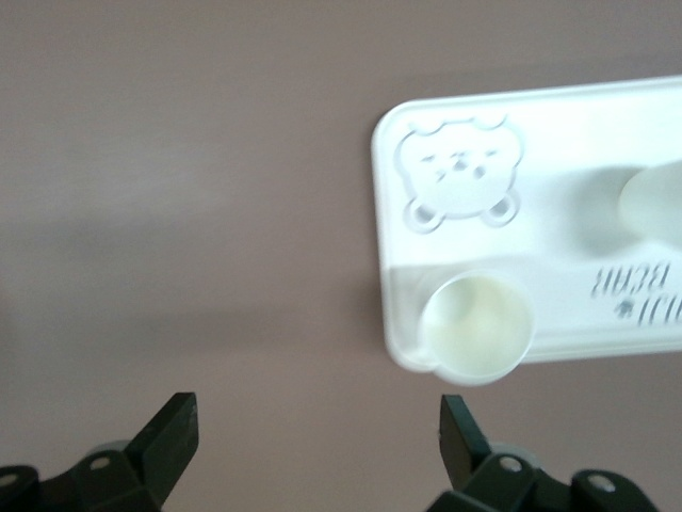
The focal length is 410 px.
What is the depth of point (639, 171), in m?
0.34
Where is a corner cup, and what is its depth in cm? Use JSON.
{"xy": [478, 330], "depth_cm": 35.9}
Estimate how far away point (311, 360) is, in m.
0.37
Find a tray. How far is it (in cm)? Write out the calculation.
Location: (554, 140)
Edges: (524, 92), (545, 361)
Span in the image = √((545 - 524)² + (361 - 92)²) = 270 px
Real span ≈ 23.0 cm
Distance from the camera = focal length · real span / span in the image = 410 · 23.0 / 270 = 34.9 cm
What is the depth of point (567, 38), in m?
0.32
